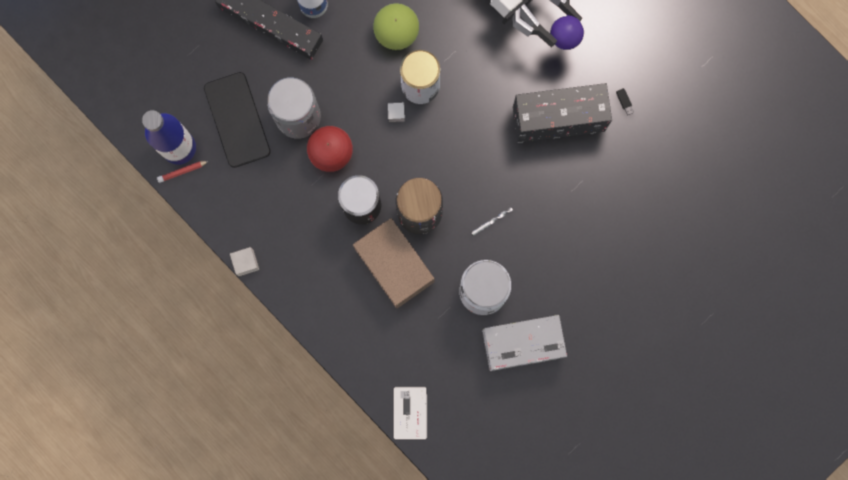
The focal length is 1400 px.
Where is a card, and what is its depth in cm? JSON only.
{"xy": [410, 413], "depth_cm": 234.6}
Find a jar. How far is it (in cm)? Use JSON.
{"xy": [419, 205], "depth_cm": 224.0}
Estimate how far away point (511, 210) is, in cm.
238.1
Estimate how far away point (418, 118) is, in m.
2.407
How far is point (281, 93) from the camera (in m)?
2.271
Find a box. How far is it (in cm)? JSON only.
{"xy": [394, 263], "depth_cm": 230.5}
